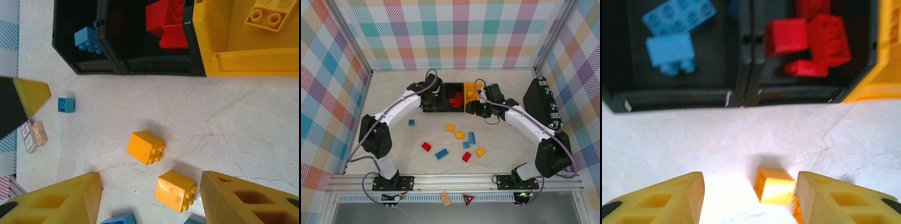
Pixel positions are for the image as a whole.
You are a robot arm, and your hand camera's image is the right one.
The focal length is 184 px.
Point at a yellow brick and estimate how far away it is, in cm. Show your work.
Pixel: (775, 187)
Edge pixels: (772, 204), (777, 169)
Size in the image = √((777 − 772)² + (204 − 169)²) = 35 px
True size ≈ 4.3 cm
Distance = focal length × true size / size in the image = 184 × 4.3 / 35 = 22.6 cm
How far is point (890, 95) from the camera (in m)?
0.233
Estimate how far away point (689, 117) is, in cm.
21.1
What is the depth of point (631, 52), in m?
0.188
